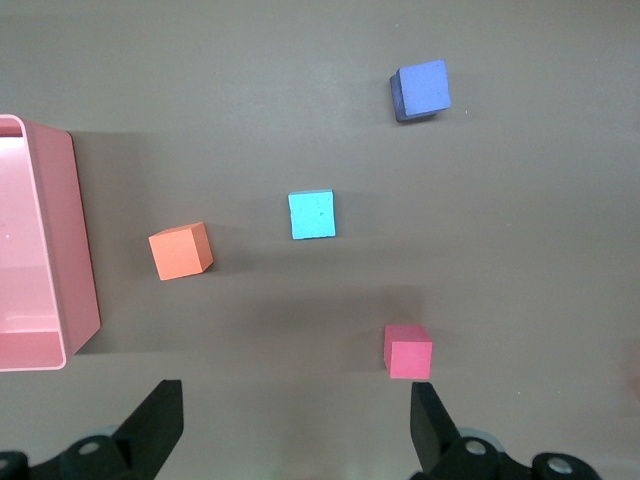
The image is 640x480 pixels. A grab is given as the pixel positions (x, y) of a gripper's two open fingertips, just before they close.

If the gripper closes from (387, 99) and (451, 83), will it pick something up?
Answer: Yes

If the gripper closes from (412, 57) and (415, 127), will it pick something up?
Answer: Yes

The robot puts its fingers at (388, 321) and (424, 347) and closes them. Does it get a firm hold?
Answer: No

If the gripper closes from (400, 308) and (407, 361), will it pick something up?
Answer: No

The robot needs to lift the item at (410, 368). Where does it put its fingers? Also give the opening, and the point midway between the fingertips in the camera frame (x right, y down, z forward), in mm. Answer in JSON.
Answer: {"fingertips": [[377, 352], [434, 349]], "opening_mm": 87, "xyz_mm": [126, 162, 588]}

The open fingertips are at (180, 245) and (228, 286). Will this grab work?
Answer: No

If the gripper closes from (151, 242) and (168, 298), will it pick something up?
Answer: No

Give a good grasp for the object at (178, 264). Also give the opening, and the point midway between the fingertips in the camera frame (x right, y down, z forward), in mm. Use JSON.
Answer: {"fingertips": [[172, 220], [193, 278]], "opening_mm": 87, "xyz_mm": [-199, 8, 549]}

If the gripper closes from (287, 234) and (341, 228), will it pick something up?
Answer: Yes

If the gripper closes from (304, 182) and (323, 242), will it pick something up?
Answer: Yes

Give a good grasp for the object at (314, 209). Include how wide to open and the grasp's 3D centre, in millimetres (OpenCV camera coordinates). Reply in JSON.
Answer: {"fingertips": [[285, 215], [339, 210]], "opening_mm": 76, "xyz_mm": [-15, -44, 542]}

